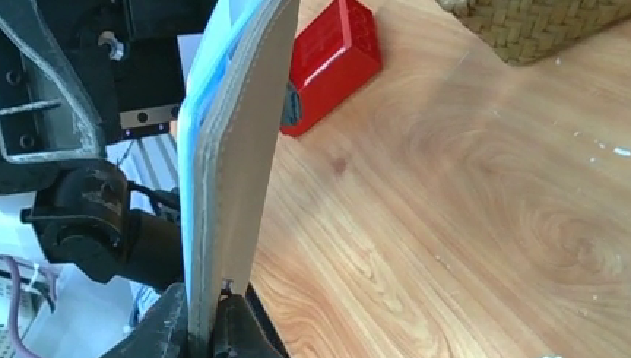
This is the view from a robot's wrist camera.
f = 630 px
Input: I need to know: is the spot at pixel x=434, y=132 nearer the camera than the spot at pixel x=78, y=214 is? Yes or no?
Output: Yes
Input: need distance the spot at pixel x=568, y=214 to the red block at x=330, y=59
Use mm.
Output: Looks like 233 millimetres.
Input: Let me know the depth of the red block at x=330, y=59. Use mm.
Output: Estimated at 488 millimetres.
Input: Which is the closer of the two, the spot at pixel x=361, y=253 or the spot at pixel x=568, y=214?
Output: Looks like the spot at pixel x=568, y=214.
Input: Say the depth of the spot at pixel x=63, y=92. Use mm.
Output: 244 millimetres, roughly.
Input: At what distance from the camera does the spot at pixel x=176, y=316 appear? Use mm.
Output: Looks like 117 millimetres.
